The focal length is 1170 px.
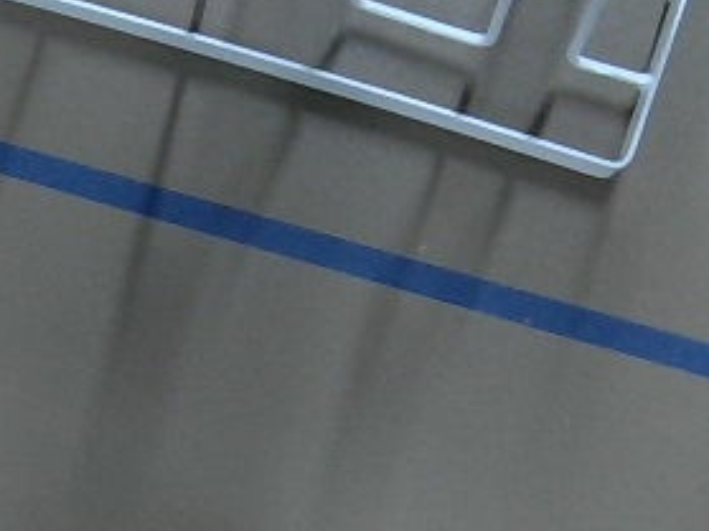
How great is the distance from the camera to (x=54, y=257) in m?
0.359

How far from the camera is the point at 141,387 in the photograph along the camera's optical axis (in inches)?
14.00

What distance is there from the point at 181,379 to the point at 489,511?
102 millimetres

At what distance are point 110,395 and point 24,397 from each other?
0.027 meters

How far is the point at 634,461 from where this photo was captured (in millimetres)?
359

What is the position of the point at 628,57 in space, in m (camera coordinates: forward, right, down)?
(0.372, 0.081, -0.062)

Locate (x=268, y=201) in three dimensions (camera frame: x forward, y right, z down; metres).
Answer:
(0.363, -0.027, -0.019)

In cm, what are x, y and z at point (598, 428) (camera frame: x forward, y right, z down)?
(36.0, 7.3, 4.9)

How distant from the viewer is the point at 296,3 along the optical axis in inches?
14.50

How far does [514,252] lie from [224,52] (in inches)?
4.17

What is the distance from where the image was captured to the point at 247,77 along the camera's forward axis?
367mm

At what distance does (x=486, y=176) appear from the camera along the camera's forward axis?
14.44 inches

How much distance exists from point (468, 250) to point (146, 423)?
112mm

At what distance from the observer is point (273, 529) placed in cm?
35.3

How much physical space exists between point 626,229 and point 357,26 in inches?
4.01

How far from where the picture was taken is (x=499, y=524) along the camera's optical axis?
356 mm

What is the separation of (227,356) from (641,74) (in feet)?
0.483

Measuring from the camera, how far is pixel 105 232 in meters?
0.360
